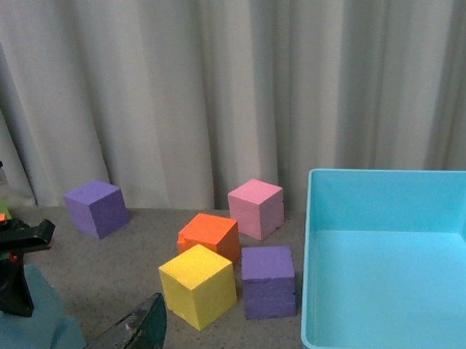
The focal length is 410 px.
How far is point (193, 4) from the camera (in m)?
0.567
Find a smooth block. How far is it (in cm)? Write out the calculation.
Position in the image: (96, 204)
Opposite edges: (87, 183), (108, 234)
Size in pixels = √((108 - 87)² + (234 - 183)²) = 55 px
Physical size ≈ 8.5 cm
Depth = focal length × physical size / size in pixels = 410 × 8.5 / 55 = 63.4 cm
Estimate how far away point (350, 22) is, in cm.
56.0
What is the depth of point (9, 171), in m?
0.664
